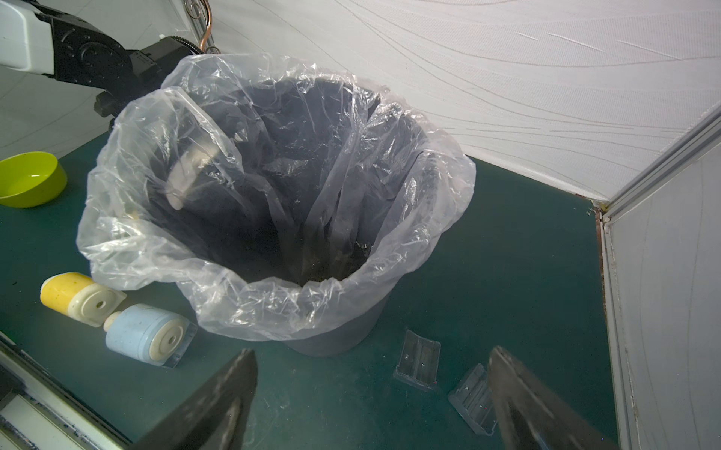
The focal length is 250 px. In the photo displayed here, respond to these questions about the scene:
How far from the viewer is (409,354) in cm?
37.1

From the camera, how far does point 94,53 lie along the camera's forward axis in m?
0.304

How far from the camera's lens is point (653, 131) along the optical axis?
489 mm

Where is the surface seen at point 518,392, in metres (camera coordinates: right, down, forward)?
(0.046, 0.050, 0.079)

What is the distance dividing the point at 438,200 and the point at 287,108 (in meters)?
0.191

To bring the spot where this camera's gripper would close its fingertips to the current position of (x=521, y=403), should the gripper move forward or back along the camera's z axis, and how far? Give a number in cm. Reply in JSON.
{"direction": "back", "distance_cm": 1.8}

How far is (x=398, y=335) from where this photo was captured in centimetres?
40.7

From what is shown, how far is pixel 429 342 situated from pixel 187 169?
1.168 ft

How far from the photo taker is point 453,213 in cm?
18.5

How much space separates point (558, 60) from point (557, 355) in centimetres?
49.2

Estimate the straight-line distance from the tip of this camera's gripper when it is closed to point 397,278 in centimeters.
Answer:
7.4

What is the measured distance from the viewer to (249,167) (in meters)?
0.273

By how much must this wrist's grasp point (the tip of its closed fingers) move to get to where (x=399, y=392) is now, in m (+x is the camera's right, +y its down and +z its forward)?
(0.041, 0.181, 0.268)

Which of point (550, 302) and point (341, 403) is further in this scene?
point (550, 302)

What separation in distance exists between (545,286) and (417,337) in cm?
28.1

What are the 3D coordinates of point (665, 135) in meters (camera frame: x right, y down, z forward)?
(0.571, -0.151, 0.486)

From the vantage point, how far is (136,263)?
13.3 cm

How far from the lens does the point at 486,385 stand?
368 millimetres

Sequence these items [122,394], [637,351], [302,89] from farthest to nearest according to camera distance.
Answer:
[637,351], [122,394], [302,89]

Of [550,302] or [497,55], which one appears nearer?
[550,302]

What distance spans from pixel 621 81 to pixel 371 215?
0.523m

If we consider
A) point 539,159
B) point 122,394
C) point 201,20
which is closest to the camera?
point 122,394

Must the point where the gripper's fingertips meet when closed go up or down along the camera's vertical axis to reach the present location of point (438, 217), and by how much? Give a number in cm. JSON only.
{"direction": "up", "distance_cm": 5.2}

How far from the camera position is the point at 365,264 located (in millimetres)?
156

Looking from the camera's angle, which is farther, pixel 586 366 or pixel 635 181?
pixel 635 181

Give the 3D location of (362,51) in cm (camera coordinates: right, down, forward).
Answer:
(-1.8, -37.7, 60.6)

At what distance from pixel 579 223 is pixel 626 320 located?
192mm
